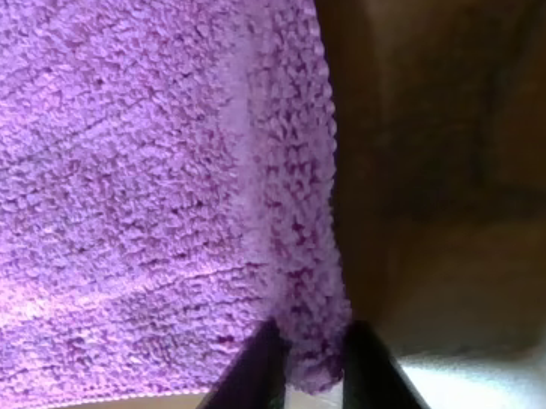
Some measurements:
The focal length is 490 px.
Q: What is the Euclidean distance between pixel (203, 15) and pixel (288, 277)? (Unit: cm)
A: 5.1 centimetres
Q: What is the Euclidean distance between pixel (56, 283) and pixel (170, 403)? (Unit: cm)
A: 4.2 centimetres
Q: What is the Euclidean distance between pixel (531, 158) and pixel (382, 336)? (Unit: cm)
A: 4.4 centimetres
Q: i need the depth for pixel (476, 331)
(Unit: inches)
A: 3.4 inches
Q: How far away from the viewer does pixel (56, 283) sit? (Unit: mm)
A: 127 millimetres
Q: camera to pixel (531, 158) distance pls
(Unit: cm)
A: 7.3 centimetres
